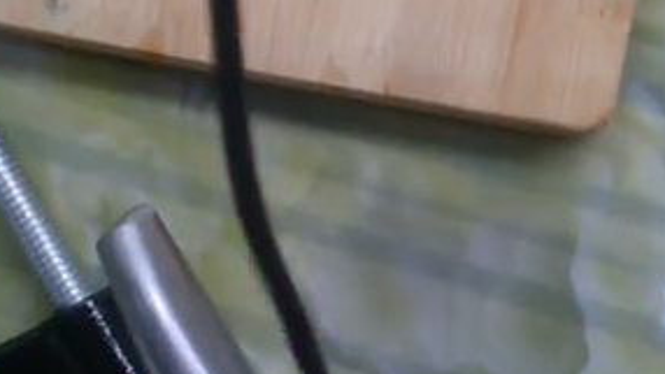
**Estimate the camera's range to the spot at pixel (617,191). I need it in cm.**
36.4

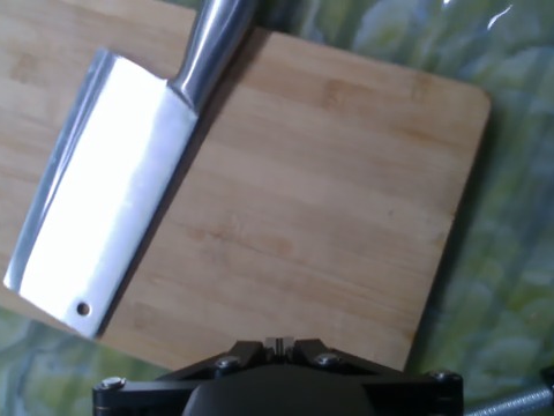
**Estimate the camera's range to the spot at pixel (38,228). I need it in cm.**
35.1

